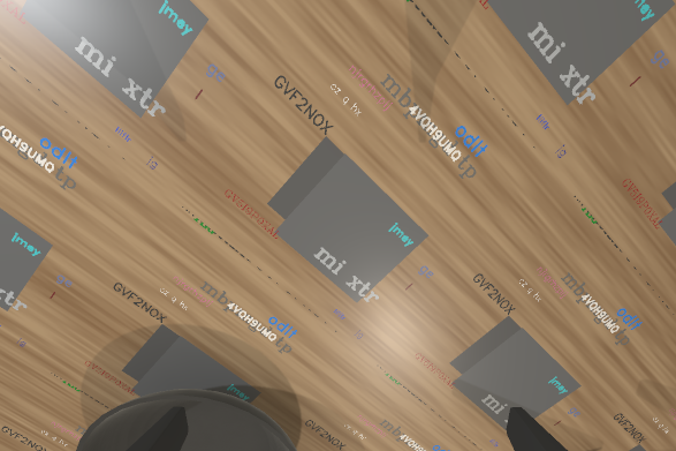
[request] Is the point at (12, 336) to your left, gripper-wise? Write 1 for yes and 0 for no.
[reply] 1
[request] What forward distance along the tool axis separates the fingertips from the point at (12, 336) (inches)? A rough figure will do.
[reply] Approx. 4 in
